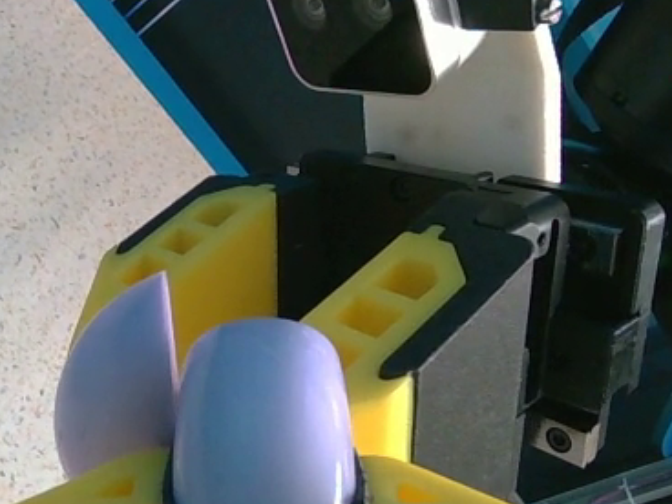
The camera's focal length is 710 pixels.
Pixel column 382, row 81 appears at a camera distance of 155 mm.
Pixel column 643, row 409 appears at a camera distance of 728 mm.
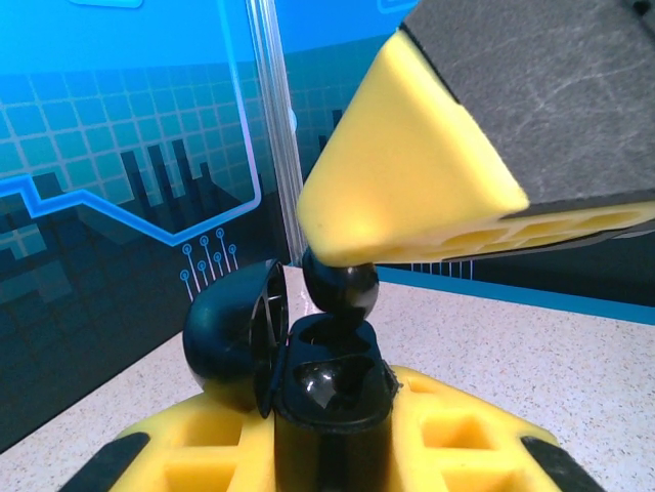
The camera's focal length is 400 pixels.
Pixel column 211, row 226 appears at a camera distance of 693 mm.
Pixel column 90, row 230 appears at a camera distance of 525 mm.
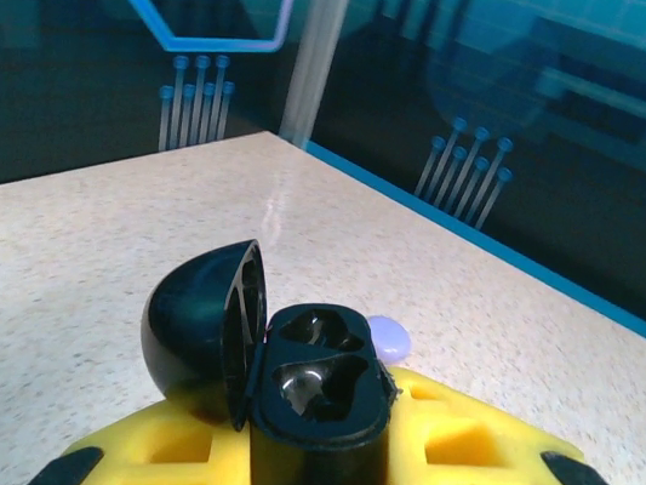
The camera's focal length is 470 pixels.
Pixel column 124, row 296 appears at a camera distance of 408 mm.
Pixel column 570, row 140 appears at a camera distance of 622 mm.
